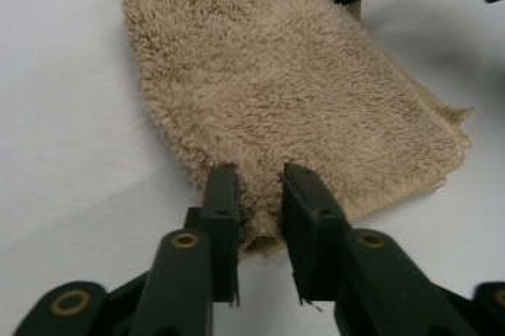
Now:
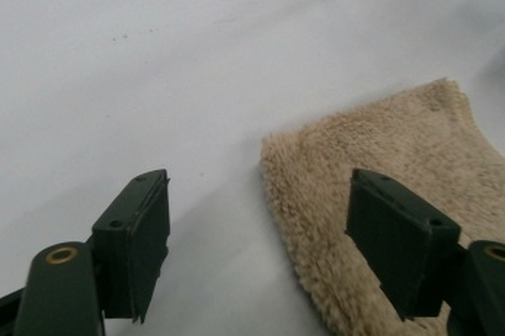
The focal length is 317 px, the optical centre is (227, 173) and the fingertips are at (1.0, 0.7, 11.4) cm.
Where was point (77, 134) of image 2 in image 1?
out of view
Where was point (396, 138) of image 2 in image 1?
[273, 1]
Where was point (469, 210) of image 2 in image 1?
[329, 71]
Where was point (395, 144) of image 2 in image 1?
[270, 6]
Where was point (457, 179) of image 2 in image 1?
[323, 42]
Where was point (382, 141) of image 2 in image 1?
[257, 2]
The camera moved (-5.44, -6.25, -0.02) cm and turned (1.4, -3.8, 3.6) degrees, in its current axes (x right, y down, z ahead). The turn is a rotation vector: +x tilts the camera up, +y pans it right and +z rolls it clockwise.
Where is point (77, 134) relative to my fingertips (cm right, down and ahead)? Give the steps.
Same point in image 1: out of view, so can't triangulate
Depth ≈ 14.6 cm
Right of the camera = (x − centre x) × depth ÷ focal length = (77 − 227) × 14.6 ÷ 317 = -6.9 cm
Down from the camera = (y − centre y) × depth ÷ focal length = (134 − 173) × 14.6 ÷ 317 = -1.8 cm
Offset = (right, down, depth) − fingertips = (-6.9, -1.8, 14.6) − (1.0, 0.7, 11.4) = (-7.9, -2.5, 3.2) cm
Would the fingertips close on that exact spot? no
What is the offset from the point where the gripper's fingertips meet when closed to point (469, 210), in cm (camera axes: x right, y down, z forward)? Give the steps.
Same point in image 1: (329, 71)
Lens distortion: small
With the camera's turn undone = (329, 71) rotated by (-1.4, 3.8, -3.6) degrees = (345, 70)
Shift in y = 70 − 210 = -140 px
Pixels from centre = 70 − 173 = -103 px
Depth = (focal length × move down − pixels from centre × move ahead) ÷ shift = (317 × (-6.25) − (-103) × (-0.02)) ÷ (-140) = (-1981.25 − 2.06) ÷ (-140) = -1983.31 ÷ (-140) = 14.2 cm
Right of the camera = (x − centre x) × depth ÷ focal length = (469 − 227) × 14.2 ÷ 317 = 10.8 cm
Down from the camera = (y − centre y) × depth ÷ focal length = (210 − 173) × 14.2 ÷ 317 = 1.7 cm
Offset = (right, down, depth) − fingertips = (10.8, 1.7, 14.2) − (1.0, 0.7, 11.4) = (9.8, 1.0, 2.8) cm
Would the fingertips close on that exact spot? no
